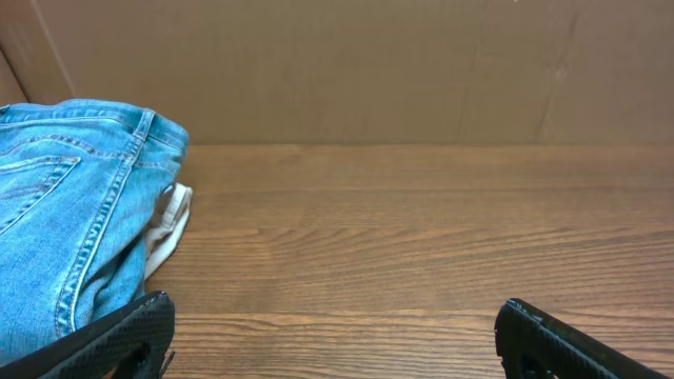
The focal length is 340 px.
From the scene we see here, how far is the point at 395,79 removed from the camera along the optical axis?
56.3cm

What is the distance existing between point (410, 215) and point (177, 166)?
28.2cm

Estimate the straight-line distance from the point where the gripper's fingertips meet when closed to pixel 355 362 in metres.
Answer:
0.191

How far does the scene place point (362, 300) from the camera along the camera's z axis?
0.311m

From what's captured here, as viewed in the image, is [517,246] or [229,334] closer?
[229,334]

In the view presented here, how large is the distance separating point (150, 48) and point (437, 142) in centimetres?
50.5

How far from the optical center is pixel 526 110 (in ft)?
1.940

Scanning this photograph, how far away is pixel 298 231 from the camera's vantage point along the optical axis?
1.314ft

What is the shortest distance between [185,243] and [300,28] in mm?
357

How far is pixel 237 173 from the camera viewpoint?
52.4cm

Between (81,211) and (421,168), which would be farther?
(421,168)

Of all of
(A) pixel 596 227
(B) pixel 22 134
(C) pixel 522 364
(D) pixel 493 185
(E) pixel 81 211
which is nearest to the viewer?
(C) pixel 522 364

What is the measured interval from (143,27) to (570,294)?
655 millimetres

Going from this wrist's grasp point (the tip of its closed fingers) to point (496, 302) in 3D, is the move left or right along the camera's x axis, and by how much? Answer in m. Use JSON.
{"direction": "right", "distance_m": 0.145}

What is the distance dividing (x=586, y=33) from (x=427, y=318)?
52.7cm

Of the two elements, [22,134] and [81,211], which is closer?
[81,211]

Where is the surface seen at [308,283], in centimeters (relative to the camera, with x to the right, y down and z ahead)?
(-2.9, 9.0, 32.9)

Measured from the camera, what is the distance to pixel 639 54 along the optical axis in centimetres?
54.5

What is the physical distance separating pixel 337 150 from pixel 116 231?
0.383 meters

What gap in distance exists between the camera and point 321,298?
31.2 centimetres

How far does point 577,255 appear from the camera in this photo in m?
0.363

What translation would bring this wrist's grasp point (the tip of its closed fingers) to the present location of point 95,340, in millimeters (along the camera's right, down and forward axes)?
(-46, -4, -29)

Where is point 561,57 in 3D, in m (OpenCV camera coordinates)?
(0.362, -0.214, 0.547)

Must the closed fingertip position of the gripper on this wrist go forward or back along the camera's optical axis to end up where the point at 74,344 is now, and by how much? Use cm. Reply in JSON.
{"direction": "back", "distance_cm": 3.3}

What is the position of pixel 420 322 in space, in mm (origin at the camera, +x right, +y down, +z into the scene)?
(71, 113, 290)

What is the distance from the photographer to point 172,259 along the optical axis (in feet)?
1.169

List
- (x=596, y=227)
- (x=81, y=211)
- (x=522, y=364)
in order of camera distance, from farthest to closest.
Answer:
1. (x=596, y=227)
2. (x=81, y=211)
3. (x=522, y=364)
